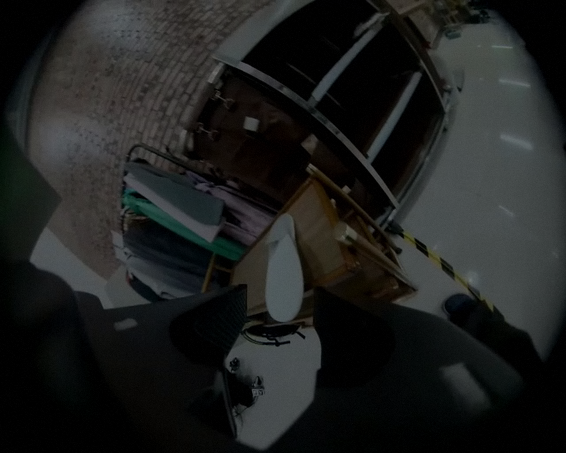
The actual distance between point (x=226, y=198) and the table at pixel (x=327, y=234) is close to 46 centimeters.
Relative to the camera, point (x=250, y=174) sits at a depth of 42 centimeters.
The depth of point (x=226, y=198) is 55 centimeters.
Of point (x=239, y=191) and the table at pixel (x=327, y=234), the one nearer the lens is the table at pixel (x=327, y=234).
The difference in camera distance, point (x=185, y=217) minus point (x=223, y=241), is -13 centimeters.
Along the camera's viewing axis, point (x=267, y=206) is 63 centimeters out.
